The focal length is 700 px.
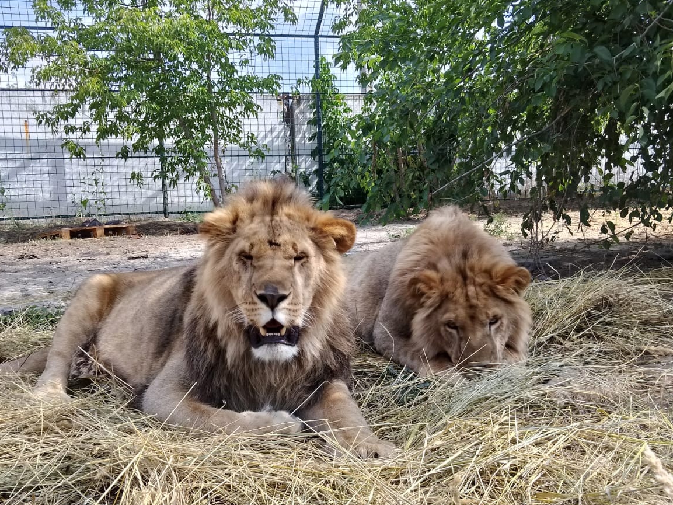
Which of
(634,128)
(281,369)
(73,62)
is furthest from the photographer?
(73,62)

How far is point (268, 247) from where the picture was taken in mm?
3268

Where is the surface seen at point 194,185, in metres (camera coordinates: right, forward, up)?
(-3.15, 15.51, 1.48)

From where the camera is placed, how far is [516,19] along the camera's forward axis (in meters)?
5.56

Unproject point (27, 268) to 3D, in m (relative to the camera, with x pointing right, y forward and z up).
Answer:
(-3.94, 8.84, -0.20)

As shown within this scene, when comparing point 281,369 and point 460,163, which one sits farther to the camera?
point 460,163

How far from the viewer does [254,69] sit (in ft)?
45.7

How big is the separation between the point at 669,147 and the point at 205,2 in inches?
389

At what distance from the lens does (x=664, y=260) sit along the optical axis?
7101 mm

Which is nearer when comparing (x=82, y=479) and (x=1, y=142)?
(x=82, y=479)

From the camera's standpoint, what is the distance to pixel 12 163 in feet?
47.2

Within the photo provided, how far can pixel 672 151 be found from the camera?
604 cm

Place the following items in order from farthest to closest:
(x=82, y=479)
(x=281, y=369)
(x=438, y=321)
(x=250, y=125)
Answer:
1. (x=250, y=125)
2. (x=438, y=321)
3. (x=281, y=369)
4. (x=82, y=479)

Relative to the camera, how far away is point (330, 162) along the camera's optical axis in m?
15.3

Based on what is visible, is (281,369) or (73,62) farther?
(73,62)

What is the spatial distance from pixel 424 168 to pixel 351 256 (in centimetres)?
129

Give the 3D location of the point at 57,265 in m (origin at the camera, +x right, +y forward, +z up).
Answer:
(-3.62, 9.03, -0.18)

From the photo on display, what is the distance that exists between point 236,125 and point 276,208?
11002 mm

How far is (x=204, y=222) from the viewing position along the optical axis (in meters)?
3.39

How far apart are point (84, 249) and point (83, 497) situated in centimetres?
884

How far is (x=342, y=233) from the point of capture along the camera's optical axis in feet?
11.5

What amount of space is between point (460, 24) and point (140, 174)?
10105 millimetres

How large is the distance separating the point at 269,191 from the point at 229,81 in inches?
408
